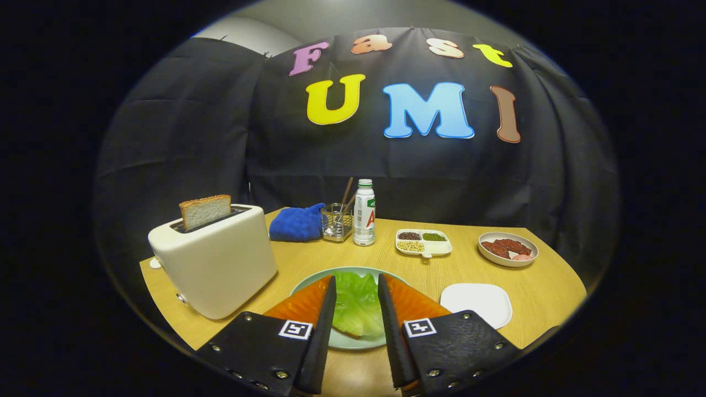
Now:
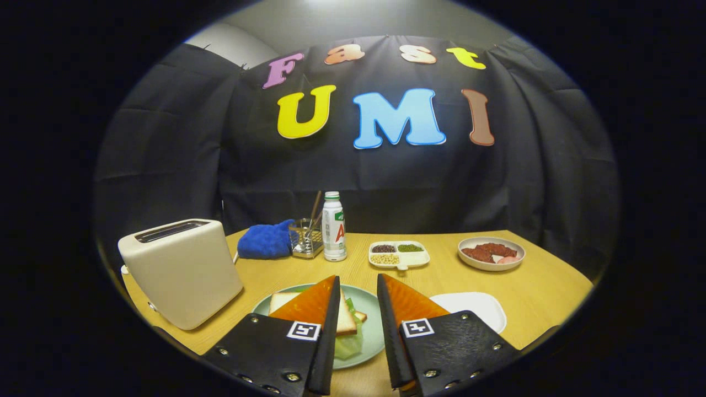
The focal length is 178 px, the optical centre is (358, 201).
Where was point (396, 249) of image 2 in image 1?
[421, 237]
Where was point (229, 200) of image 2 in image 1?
[256, 183]
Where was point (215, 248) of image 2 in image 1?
[255, 235]
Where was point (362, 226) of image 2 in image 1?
[390, 213]
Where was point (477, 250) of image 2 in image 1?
[496, 245]
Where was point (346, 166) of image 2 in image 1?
[376, 154]
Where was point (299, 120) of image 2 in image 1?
[329, 107]
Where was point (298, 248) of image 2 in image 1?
[328, 231]
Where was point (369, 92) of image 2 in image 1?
[398, 83]
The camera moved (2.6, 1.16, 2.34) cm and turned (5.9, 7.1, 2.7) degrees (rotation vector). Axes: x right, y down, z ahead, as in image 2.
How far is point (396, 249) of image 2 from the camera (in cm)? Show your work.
In image 1: (421, 237)
Lens distortion: too large to triangulate
Depth ≈ 49.2 cm
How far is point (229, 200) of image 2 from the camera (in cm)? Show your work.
In image 1: (256, 183)
Lens distortion: too large to triangulate
Depth ≈ 81.6 cm
